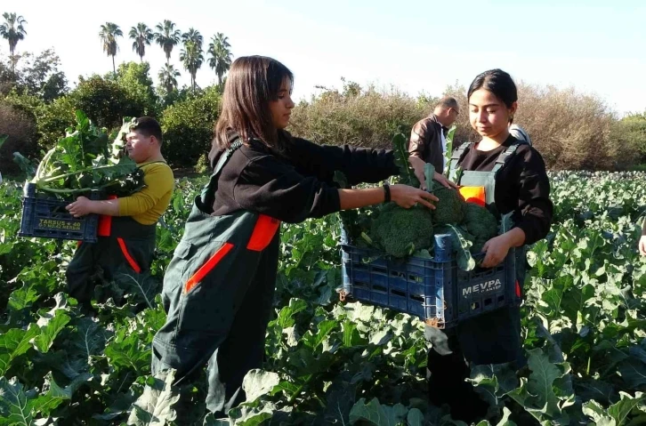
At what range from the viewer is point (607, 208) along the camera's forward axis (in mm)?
9844

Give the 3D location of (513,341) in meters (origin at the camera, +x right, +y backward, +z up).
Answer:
(0.93, -2.79, -0.63)

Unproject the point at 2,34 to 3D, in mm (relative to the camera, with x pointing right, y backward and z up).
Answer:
(-41751, -74500, 23279)

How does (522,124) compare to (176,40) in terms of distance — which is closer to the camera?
(522,124)

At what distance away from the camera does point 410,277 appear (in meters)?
2.46

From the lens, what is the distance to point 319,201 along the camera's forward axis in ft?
8.09

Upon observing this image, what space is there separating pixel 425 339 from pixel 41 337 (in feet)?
7.29

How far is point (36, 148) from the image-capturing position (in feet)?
99.9

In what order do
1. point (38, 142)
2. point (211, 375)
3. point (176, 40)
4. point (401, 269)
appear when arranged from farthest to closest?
point (176, 40)
point (38, 142)
point (211, 375)
point (401, 269)

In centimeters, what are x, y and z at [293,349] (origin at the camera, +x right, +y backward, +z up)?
(-17, -333, -80)

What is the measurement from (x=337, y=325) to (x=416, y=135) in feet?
11.9

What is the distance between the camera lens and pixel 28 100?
109ft

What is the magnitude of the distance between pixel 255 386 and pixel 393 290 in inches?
30.4

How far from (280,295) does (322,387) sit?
75.1 inches

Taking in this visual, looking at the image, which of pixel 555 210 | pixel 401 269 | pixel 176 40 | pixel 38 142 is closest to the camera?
pixel 401 269

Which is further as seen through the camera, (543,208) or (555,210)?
(555,210)

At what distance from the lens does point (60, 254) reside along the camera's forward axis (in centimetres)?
624

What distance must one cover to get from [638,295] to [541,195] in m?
2.13

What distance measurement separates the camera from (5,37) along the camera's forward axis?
74.9m

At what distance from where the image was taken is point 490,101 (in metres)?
2.77

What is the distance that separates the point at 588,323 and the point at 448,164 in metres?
1.52

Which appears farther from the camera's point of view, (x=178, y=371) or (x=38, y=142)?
(x=38, y=142)

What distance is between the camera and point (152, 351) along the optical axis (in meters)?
2.87
